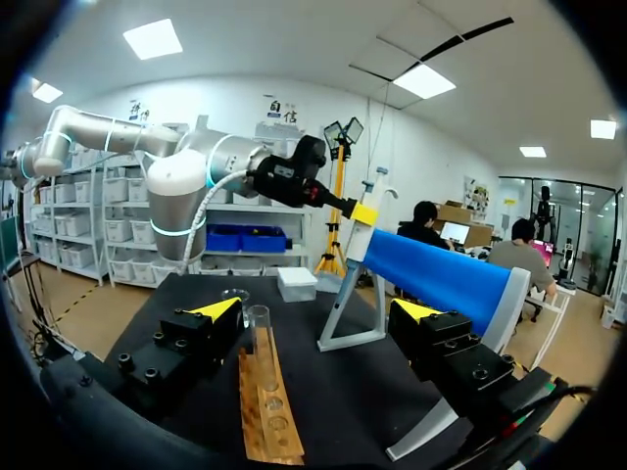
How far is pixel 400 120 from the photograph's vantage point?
2.729 metres

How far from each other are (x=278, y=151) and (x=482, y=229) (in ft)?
10.327

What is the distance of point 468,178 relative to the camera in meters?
3.414

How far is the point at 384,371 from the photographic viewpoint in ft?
1.053

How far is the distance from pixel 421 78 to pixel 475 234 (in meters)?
2.319

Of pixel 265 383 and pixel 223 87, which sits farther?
pixel 223 87

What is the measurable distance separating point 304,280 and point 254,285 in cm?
19.5

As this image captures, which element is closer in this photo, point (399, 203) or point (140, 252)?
point (140, 252)

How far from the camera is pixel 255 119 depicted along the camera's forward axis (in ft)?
7.072

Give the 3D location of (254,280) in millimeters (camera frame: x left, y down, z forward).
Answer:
(233, 189, 718)

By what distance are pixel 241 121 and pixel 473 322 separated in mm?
2618

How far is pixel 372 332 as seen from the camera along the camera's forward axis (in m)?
0.438

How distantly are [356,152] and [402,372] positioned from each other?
264.6 centimetres

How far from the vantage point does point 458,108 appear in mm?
2120

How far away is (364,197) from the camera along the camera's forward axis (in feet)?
0.980

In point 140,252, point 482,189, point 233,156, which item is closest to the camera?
point 233,156

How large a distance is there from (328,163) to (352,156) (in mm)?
367

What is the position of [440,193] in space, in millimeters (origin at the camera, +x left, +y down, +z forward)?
(-2172, -628, 3176)

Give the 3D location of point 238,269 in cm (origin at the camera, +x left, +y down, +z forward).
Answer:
(79.5, 41.1, 194.4)

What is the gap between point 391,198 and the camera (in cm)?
285.1

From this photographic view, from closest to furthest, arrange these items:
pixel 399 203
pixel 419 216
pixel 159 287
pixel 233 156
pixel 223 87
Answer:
pixel 233 156 < pixel 159 287 < pixel 419 216 < pixel 223 87 < pixel 399 203

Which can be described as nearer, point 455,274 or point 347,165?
point 455,274

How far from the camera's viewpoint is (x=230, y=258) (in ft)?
6.776
